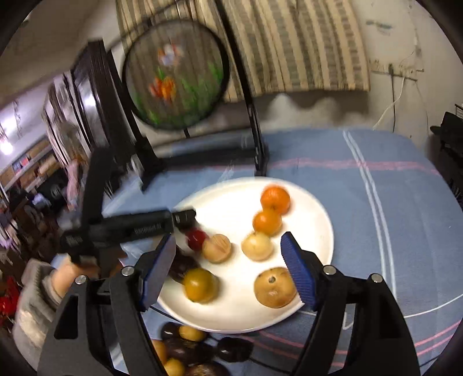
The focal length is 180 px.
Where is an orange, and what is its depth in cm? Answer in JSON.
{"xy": [275, 197], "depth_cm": 24.8}
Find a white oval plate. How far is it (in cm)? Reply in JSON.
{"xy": [225, 206], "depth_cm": 31.1}
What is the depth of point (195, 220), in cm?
29.2
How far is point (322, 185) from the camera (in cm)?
28.2
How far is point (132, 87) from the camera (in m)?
0.361
